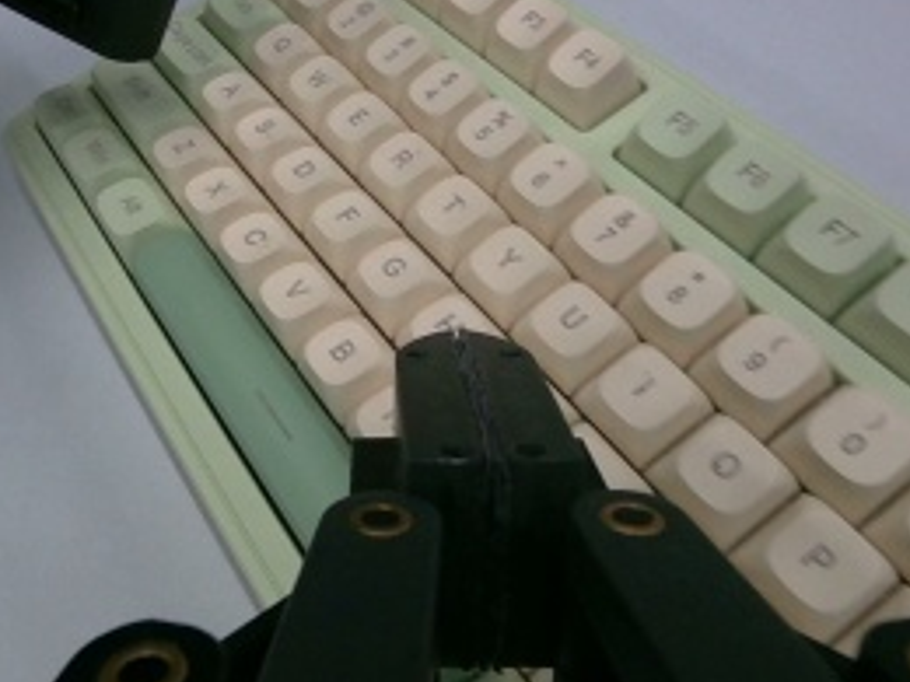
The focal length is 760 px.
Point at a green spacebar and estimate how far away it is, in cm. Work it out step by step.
Location: (274, 421)
Opposite edges: (208, 399), (281, 351)
Span in the image = sqrt((281 - 208)^2 + (399 - 351)^2) = 87 px
Real span ≈ 1.8 cm
Depth = focal length * real span / span in the image = 760 * 1.8 / 87 = 15.7 cm
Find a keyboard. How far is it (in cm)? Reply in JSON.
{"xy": [393, 162], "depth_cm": 17.4}
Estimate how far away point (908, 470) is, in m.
0.12
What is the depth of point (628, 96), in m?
0.17
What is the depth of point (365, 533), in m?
0.06
